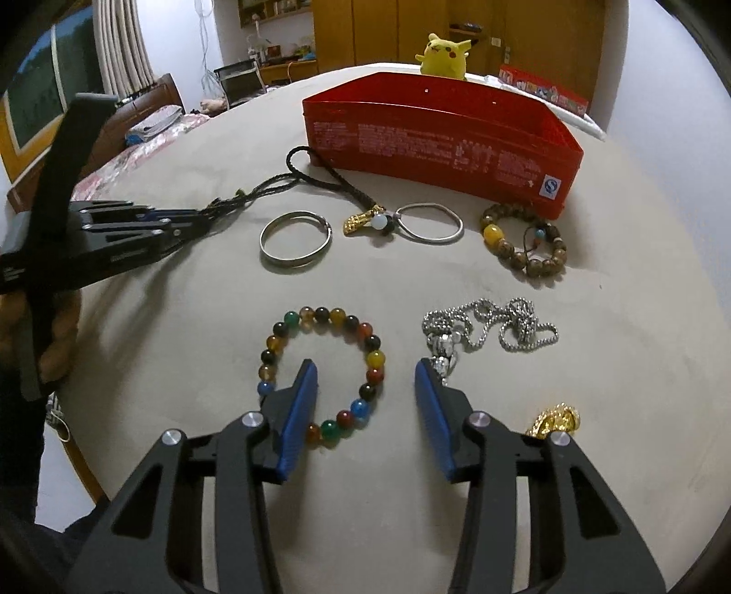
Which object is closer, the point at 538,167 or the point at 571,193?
the point at 538,167

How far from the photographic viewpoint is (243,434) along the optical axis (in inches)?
2.60

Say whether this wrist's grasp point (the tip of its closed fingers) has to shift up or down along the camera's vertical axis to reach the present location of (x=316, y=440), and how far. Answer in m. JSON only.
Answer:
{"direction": "down", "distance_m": 0.022}

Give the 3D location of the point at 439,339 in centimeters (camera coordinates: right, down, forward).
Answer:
(3.5, 1.9, 13.1)

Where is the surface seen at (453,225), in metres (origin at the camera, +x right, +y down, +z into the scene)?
(0.061, -0.052, 0.186)

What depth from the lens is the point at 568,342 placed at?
128mm

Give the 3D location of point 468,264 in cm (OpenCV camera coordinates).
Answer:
(6.2, -2.1, 16.3)

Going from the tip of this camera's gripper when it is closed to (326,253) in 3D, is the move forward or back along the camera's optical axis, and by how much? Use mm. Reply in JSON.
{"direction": "forward", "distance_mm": 42}

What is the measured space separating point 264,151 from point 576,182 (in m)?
0.38

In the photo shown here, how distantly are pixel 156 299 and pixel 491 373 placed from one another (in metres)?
0.21

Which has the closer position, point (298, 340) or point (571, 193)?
point (298, 340)

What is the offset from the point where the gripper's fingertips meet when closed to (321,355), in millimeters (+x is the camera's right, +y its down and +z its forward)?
(-23, -10, 1)

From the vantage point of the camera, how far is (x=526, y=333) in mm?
130

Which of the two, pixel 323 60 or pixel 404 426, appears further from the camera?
pixel 323 60

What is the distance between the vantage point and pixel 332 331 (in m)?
0.14

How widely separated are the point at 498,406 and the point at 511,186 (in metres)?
0.17

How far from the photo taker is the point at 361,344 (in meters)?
0.13

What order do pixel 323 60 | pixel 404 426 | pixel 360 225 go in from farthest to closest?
1. pixel 323 60
2. pixel 360 225
3. pixel 404 426

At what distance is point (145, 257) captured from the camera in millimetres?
128

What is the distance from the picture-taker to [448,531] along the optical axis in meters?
0.08

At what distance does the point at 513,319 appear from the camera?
137mm

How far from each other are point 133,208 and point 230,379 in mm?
166

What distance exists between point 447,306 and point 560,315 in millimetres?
74

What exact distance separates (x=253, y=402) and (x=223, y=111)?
9.306ft

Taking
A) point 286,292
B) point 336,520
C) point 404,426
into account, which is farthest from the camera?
point 286,292

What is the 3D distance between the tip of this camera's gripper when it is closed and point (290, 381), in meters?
0.04

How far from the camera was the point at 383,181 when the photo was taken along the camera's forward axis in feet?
0.74
